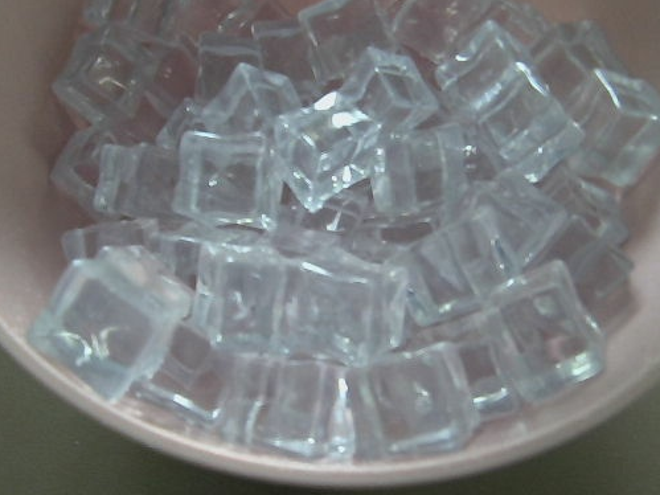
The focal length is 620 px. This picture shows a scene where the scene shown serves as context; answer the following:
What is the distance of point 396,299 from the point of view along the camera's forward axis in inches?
5.94

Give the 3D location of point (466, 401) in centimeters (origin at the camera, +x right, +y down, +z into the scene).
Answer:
(3.1, 3.5, 14.0)

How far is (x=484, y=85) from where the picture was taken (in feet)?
0.618

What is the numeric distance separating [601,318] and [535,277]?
0.021 metres

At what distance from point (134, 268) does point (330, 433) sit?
0.056 metres

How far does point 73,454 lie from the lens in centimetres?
19.9

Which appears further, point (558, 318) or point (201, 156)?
point (201, 156)

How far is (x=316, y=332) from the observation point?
0.146 meters

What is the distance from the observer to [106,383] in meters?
0.118

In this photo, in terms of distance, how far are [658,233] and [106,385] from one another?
14.0 cm

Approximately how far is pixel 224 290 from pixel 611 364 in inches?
3.44

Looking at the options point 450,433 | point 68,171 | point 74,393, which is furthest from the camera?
point 68,171

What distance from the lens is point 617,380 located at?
0.122 meters

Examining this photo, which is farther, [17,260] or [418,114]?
[418,114]

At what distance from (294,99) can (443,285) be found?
0.074 meters

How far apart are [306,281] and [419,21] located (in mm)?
107

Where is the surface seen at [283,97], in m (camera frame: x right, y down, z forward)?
(-0.014, -0.045, 0.184)

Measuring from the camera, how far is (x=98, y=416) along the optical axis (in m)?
0.111

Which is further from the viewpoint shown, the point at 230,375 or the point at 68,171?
the point at 68,171

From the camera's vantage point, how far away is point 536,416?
12.9cm

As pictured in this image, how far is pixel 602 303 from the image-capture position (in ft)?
0.512

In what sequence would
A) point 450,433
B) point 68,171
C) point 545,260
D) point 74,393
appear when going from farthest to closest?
point 68,171 → point 545,260 → point 450,433 → point 74,393

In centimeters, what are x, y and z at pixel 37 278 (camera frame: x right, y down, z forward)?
(-7.3, 0.8, 15.2)
